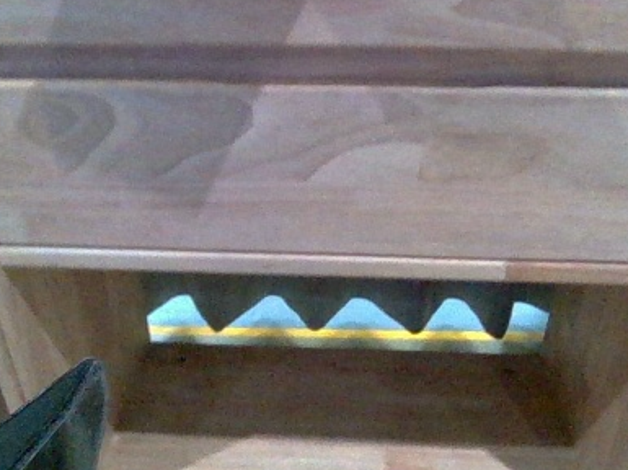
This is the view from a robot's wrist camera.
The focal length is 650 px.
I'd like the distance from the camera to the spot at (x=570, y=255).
Roughly 48.0 cm.
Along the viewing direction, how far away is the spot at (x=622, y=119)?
It's 42.2 cm away.
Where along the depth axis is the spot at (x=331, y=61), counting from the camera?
41.2 cm.
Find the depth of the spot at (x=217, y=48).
I'd say 41.2 cm.
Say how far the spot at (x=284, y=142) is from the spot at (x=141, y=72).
Somewhere around 10.5 cm.
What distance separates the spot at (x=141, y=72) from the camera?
Maybe 42.6 cm.
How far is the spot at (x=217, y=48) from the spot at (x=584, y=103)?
Roughly 23.8 cm in a straight line.
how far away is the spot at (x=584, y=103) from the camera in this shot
Roughly 41.7 cm.
